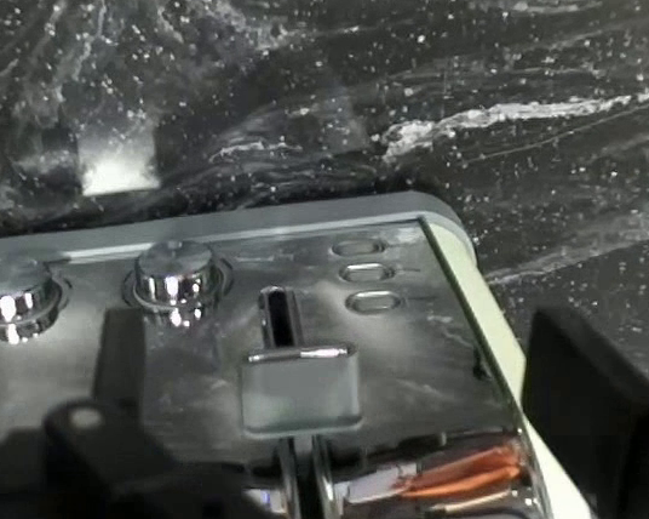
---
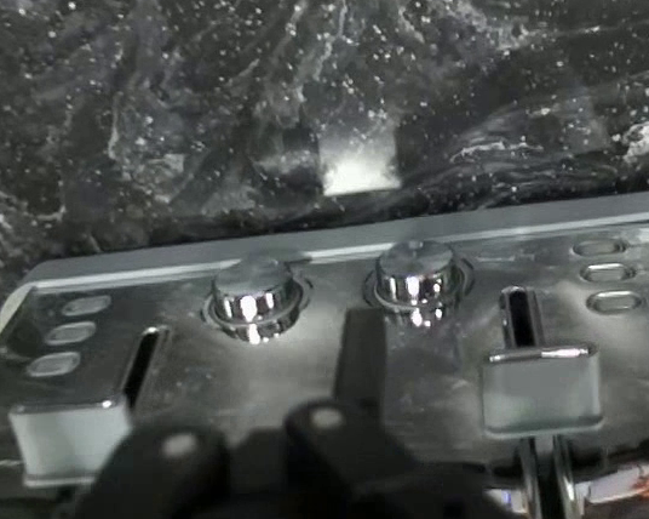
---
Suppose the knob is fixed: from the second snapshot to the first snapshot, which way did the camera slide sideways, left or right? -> Right
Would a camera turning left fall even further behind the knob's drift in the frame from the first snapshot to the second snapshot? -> Yes
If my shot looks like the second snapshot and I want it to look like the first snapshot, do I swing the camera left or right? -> Right
